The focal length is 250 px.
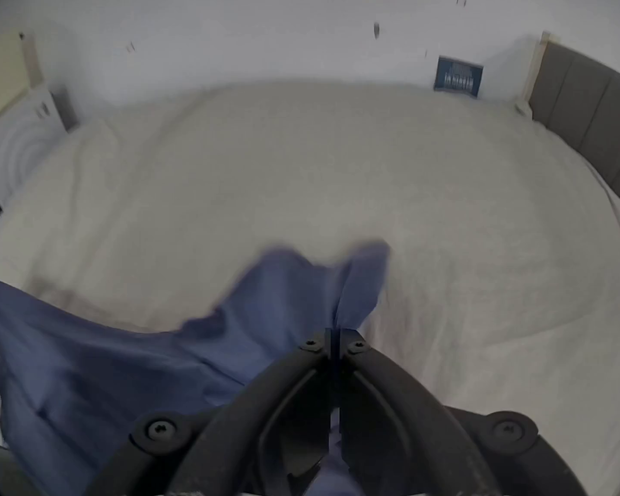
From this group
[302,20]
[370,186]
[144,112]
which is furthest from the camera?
[144,112]

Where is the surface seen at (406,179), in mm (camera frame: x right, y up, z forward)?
(137, 97, 320)

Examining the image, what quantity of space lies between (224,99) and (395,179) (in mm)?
575

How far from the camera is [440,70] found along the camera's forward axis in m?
0.604

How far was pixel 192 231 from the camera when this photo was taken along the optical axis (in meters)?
0.291

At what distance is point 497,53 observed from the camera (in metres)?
0.485

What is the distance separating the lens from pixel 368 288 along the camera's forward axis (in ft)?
0.731

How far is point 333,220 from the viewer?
0.285 m

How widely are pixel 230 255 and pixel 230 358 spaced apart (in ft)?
0.394

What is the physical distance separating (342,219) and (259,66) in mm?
759

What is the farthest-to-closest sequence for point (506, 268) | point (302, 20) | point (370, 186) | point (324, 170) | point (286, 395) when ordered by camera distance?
point (302, 20) → point (324, 170) → point (370, 186) → point (506, 268) → point (286, 395)

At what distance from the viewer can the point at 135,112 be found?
66.8 centimetres

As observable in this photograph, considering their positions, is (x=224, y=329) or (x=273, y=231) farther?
(x=273, y=231)

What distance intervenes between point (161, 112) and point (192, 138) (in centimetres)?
33.3

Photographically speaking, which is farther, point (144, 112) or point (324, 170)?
point (144, 112)

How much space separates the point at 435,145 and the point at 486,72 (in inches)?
23.93

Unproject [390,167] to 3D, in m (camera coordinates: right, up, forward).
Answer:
(0.120, 0.120, 0.340)

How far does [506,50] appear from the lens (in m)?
0.462

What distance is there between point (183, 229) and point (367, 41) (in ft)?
2.548

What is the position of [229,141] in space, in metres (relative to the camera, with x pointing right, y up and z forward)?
(-0.156, 0.197, 0.421)

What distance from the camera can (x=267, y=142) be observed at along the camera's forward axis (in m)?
0.405

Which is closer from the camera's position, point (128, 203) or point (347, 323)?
point (347, 323)

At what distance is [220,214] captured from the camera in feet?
0.998
